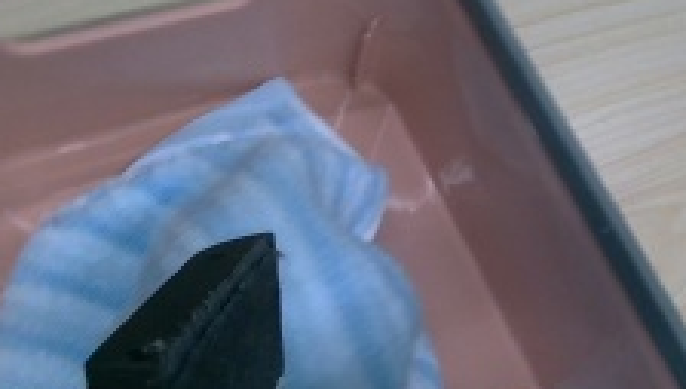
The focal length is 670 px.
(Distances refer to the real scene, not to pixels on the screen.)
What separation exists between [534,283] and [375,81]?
0.373 ft

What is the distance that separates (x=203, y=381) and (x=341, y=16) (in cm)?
20.5

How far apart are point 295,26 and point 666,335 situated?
172mm

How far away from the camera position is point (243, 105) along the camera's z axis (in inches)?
10.77

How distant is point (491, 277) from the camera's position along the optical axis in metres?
0.255

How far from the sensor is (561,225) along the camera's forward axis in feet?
0.647

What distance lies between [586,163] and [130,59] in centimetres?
16.0

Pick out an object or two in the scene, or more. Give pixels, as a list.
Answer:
- blue-and-white striped cloth (341, 326)

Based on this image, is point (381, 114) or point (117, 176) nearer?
point (117, 176)

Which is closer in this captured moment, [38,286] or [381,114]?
[38,286]

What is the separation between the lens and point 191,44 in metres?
0.252

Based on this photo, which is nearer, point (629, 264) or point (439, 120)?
point (629, 264)

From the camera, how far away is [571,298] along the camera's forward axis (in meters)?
0.204

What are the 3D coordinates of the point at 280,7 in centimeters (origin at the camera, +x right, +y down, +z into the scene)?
(-2.1, -6.7, 25.0)

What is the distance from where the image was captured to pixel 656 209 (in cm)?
28.4

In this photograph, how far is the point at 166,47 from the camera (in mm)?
249

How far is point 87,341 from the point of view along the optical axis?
0.729ft

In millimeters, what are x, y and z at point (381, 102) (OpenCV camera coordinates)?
(18, -39, 290)
